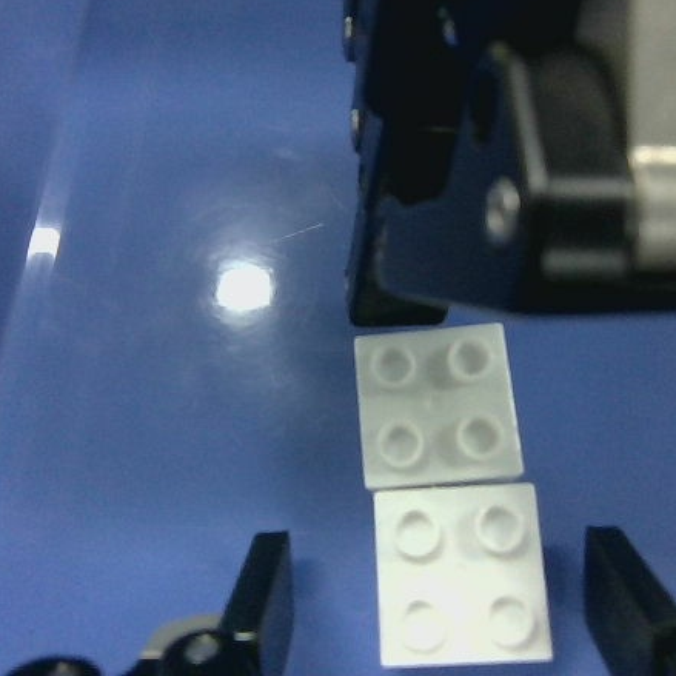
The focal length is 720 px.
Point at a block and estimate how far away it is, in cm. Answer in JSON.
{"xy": [461, 567], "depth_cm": 13.6}
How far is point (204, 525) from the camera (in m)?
0.161
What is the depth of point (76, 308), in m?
0.180
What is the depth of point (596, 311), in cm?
6.0
